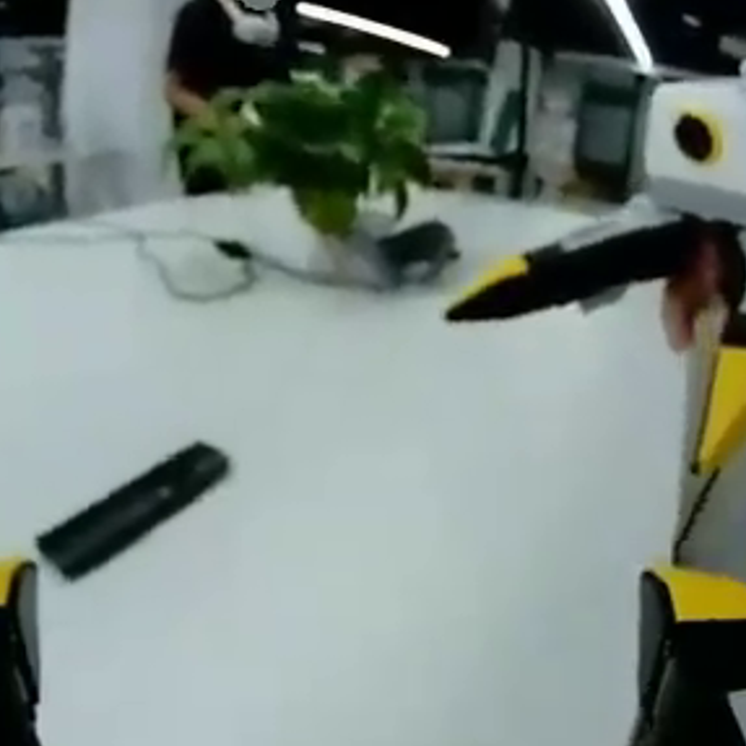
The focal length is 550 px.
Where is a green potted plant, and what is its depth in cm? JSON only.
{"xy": [344, 144], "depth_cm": 68.4}
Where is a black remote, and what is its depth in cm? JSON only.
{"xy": [105, 528], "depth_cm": 29.2}
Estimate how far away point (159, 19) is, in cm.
265.0
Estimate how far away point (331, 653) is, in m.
0.240
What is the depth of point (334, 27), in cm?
357.5
